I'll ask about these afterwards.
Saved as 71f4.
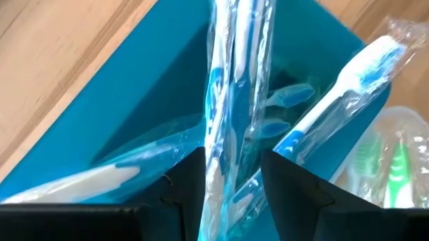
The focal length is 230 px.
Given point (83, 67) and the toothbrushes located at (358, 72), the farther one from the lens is point (83, 67).
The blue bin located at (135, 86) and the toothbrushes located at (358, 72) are 13.0 centimetres apart.
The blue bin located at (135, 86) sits 14.6 centimetres from the camera.
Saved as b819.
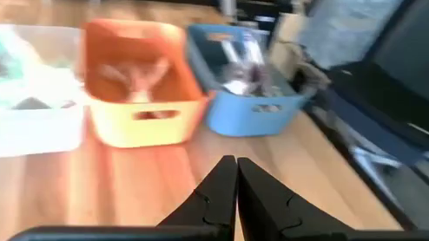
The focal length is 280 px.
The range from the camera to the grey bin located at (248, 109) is 35.2 centimetres.
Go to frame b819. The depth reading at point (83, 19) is 56.5 centimetres.
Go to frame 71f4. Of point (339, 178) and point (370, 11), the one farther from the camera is point (370, 11).
